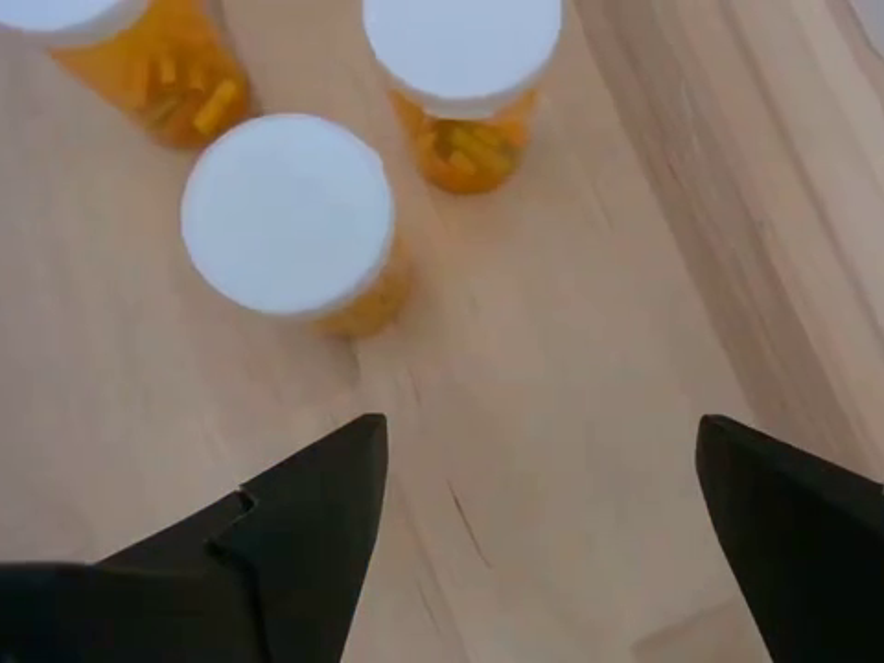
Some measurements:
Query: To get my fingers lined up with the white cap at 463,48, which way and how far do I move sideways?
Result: Left by 1.8 cm.
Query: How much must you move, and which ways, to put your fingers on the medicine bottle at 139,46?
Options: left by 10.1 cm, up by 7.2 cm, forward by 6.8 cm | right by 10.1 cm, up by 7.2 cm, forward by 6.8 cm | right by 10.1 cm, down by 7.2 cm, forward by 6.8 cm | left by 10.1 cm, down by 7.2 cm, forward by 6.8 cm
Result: left by 10.1 cm, up by 7.2 cm, forward by 6.8 cm
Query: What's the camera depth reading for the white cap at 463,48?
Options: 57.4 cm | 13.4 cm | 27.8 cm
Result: 13.4 cm
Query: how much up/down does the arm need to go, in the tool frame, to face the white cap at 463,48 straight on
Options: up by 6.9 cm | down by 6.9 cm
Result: up by 6.9 cm
